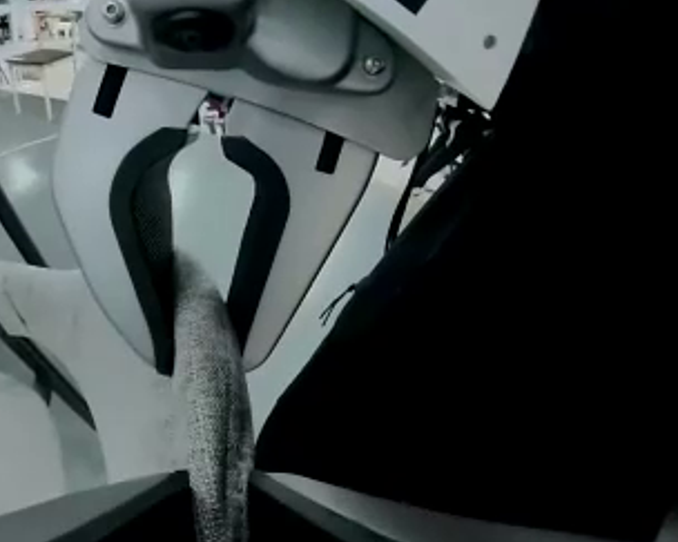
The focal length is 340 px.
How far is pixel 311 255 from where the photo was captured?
120 millimetres

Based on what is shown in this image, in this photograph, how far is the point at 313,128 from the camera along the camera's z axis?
111mm

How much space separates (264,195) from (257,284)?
0.03 metres

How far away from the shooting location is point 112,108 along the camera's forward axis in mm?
88

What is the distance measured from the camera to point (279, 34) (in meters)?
0.09

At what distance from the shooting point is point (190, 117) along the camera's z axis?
0.320 feet

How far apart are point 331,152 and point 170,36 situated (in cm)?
6.3

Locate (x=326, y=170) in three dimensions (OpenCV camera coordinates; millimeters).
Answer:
(-3, -34, 117)

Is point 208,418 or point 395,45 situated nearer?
point 208,418

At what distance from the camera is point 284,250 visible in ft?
0.38

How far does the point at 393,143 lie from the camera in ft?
0.39

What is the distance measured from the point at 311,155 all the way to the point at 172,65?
5.3 centimetres

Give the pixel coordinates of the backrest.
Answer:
[36, 317]

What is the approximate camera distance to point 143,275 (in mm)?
105

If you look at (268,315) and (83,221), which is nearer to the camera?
(83,221)

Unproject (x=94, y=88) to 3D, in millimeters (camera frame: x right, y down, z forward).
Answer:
(-74, -64, 85)
